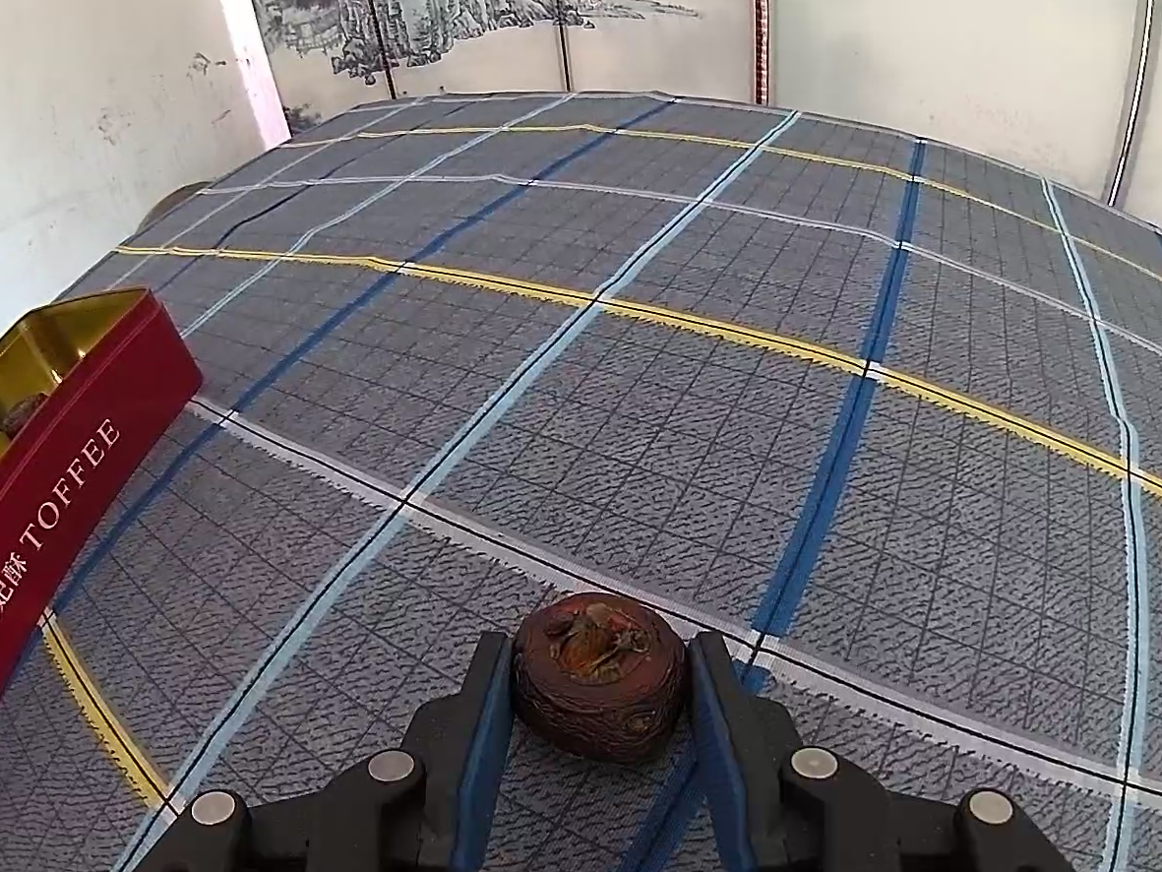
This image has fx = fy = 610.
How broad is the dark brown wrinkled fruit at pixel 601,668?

3.2 centimeters.

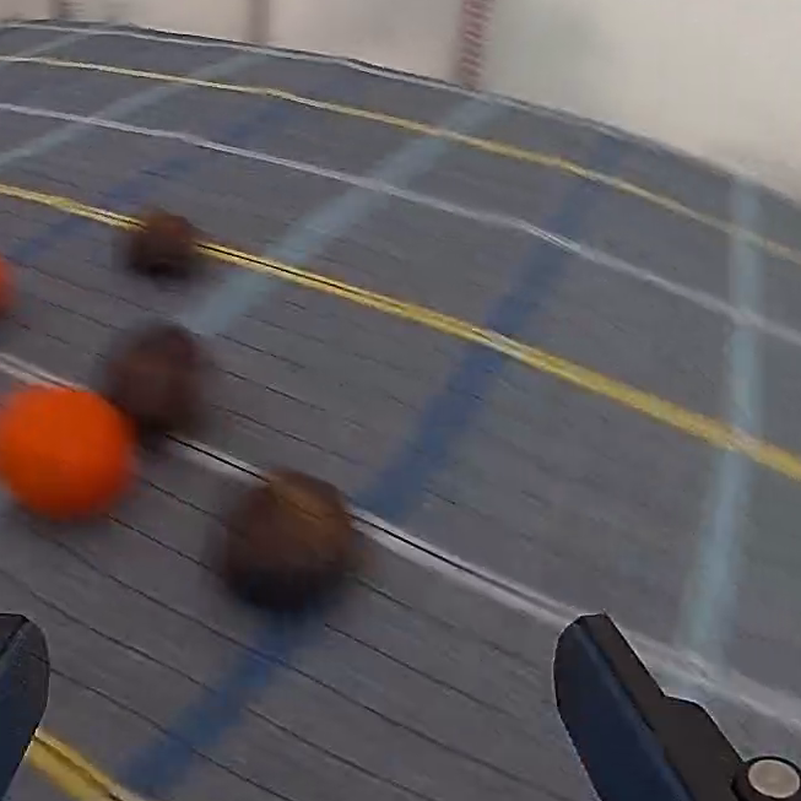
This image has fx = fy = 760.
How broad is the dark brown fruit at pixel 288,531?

3.8 centimeters.

